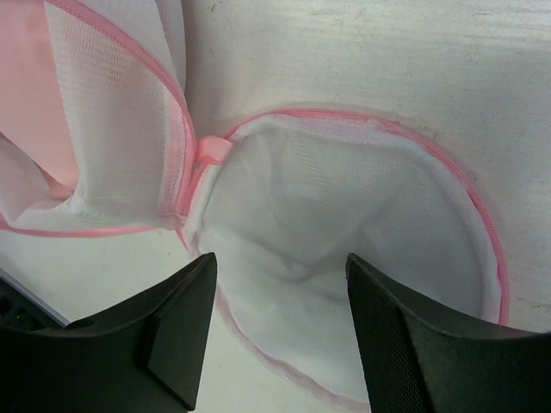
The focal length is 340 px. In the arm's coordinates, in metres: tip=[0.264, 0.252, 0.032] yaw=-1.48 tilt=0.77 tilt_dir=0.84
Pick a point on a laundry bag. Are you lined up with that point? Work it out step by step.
Laundry bag: at (303, 188)
Going straight down, the gripper lands at: (308, 232)
Offset right in the image ≈ -0.003 m
Offset up in the image ≈ 0.022 m
Image right, in the arm's axes = (cos(yaw), sin(yaw)) = (cos(-1.48), sin(-1.48)) = (0.091, -0.996)
Image up, in the arm's axes = (-sin(yaw), cos(yaw)) = (0.996, 0.091)
Move = offset right × image right + offset up × image up = -0.003 × (0.091, -0.996) + 0.022 × (0.996, 0.091) = (0.022, 0.005) m
Goal = tip + move = (0.264, 0.252) + (0.022, 0.005) = (0.286, 0.257) m
Length of the move = √(0.022² + 0.005²) = 0.023 m
Lined up (within 0.02 m)? 0.023 ≥ 0.02, so no
